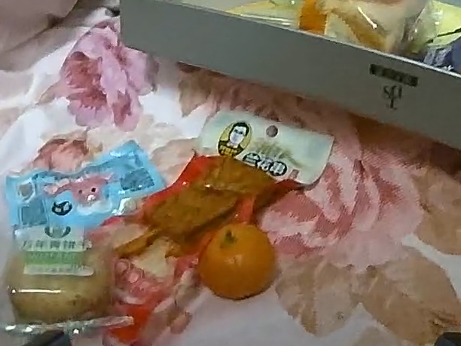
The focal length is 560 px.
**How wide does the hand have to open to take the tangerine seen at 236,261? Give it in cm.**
3.7

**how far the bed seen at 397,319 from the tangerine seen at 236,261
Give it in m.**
0.078

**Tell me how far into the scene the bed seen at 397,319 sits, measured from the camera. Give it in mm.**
246

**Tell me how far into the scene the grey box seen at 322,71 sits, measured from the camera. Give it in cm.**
26.4

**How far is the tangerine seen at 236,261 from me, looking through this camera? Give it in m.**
0.250

